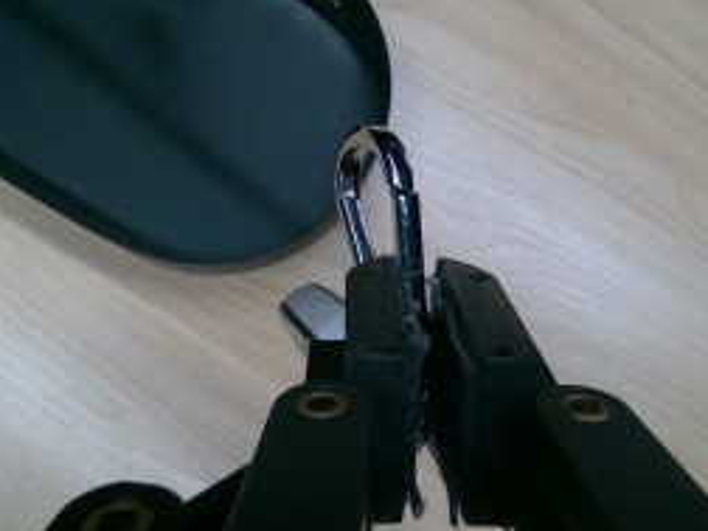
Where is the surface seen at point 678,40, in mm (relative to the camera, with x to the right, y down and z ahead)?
(164, -113, 307)

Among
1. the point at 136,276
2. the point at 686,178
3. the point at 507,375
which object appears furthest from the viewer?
the point at 686,178

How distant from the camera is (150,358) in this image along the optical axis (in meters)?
0.264

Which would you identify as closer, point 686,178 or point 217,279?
point 217,279

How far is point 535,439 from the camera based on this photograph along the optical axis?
0.235 feet

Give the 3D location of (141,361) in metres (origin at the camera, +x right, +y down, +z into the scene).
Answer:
(-0.091, 0.041, 0.264)

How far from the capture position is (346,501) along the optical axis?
0.057m

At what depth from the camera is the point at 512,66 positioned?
298 millimetres

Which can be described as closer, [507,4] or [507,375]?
[507,375]

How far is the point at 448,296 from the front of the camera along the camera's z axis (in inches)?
3.99

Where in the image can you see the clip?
(375, 198)

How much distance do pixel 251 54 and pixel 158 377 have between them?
151 millimetres

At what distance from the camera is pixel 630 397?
278 mm

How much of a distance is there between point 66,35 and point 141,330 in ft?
0.450

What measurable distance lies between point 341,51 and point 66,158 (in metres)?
0.133

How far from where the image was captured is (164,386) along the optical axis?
0.263m

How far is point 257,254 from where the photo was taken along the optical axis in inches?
10.69

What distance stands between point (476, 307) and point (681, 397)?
0.780ft
